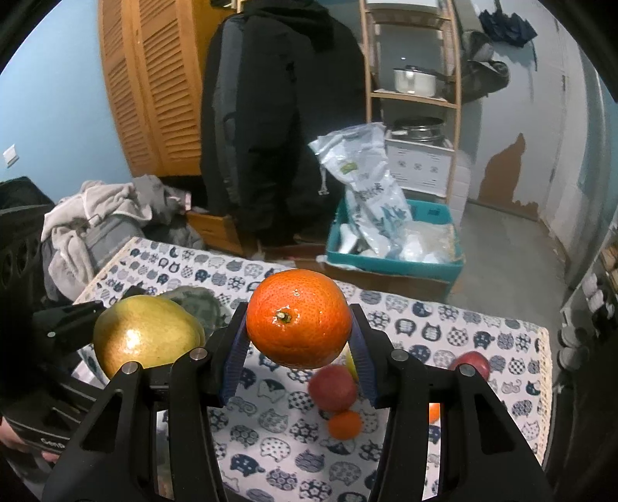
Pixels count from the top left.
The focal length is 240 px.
> Hey, which is nearer the camera, pixel (166, 302) or the hanging black coat seen at (270, 116)?
pixel (166, 302)
> Please compare pixel (381, 387) and the wooden shelf seen at (413, 96) and say which is nearer to the camera.
pixel (381, 387)
> What's the length of the vector from the small mandarin seen at (345, 424) to the hanging black coat seen at (270, 116)? (Unit: m)
0.666
> Out of the teal crate seen at (394, 258) and the orange mandarin seen at (299, 317), which one is the farther away?
teal crate
> Estimate the distance from the camera to pixel (309, 140). (Unit: m)
0.597
> Estimate the distance from the camera to the small mandarin seen at (345, 424). (Unit: m)
0.247
> Pixel (142, 407) and pixel (138, 351): how much farther off is the second one? (Unit: m)
0.046
> Give the depth of pixel (176, 312) relative to the camera. (Unit: m)
0.125
